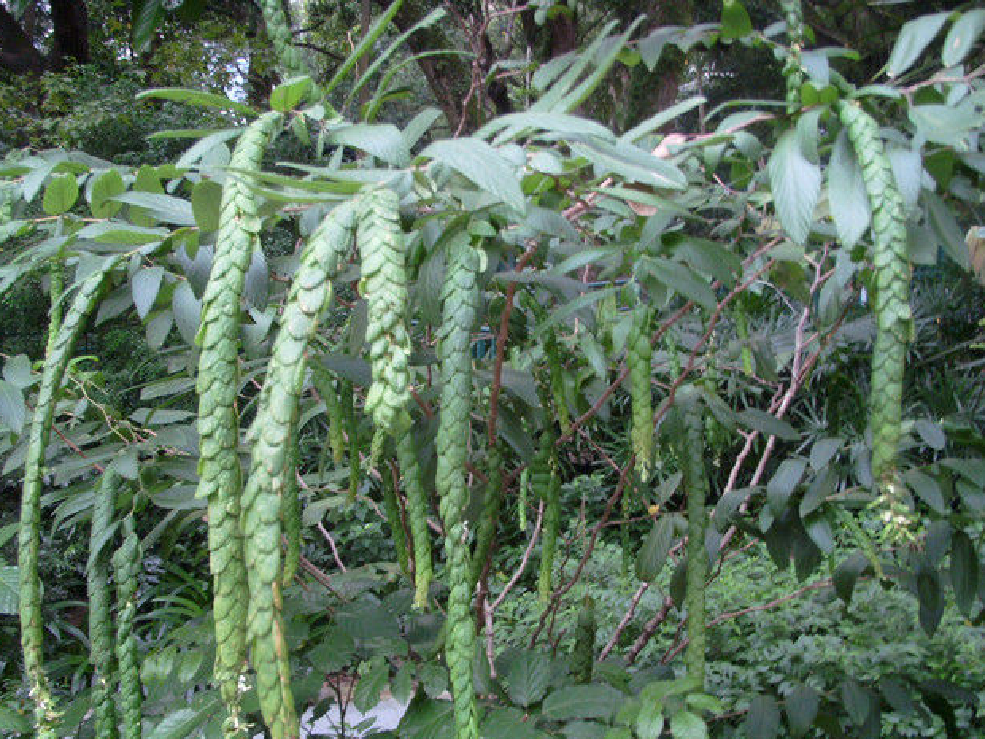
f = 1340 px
(1) What's the as-the-crow-flies distance from the green leaf at (847, 193) to the long chain-like seed pod at (229, 463)?
Solution: 0.589 m.
(2) Guess how far the green leaf at (847, 193) is from the lens.
Solution: 1.164 m.
(3) How far is the long chain-like seed pod at (229, 463) from me, looking through this camera?
Solution: 0.989 m.
(4) What is the direct line distance between pixel (887, 406) and pixel (226, 477)?
Solution: 0.521 m.
(5) Pixel (226, 477) — depth?
Solution: 0.989 m.
(6) How far is pixel (887, 406) from where the picture was taken?
Solution: 1.060 m.
